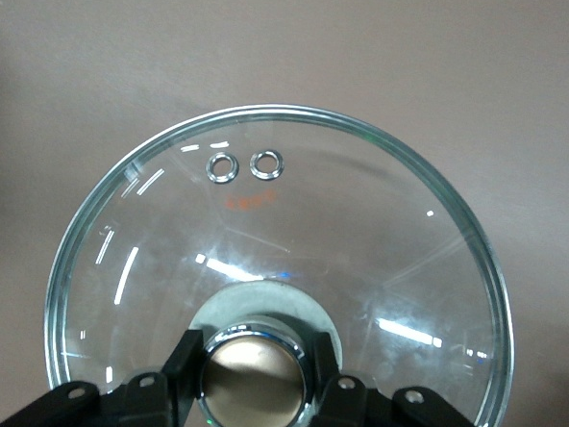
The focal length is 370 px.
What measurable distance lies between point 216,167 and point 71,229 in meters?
0.082

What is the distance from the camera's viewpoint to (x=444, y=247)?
0.715 ft

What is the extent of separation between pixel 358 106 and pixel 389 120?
0.030 meters

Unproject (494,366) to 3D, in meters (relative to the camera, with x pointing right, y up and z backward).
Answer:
(0.102, -0.075, -0.179)

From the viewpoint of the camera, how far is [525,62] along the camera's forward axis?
12.51 inches

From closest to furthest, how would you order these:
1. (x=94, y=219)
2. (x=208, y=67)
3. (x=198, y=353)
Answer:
(x=198, y=353) < (x=94, y=219) < (x=208, y=67)

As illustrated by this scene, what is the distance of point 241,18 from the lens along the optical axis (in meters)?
0.304

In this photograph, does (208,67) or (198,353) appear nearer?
(198,353)

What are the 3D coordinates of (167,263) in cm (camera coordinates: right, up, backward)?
(-6.8, -2.9, -21.4)

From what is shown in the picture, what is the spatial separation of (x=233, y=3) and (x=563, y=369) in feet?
1.485

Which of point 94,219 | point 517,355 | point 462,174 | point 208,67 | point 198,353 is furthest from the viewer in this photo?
point 517,355

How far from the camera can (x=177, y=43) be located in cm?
30.5

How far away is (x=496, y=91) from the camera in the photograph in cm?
32.0

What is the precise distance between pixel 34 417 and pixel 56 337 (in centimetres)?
10.6

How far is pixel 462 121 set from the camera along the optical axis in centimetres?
32.3

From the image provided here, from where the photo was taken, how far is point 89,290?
0.207 m

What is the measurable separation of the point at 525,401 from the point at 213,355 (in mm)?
377

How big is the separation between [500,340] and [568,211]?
9.14 inches

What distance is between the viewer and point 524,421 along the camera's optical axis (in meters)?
0.366

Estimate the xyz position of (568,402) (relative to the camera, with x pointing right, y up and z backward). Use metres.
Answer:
(0.281, -0.187, -0.365)

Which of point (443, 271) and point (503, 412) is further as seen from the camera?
point (443, 271)

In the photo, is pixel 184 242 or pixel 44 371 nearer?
pixel 184 242

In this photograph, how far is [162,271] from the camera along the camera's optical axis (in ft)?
0.702
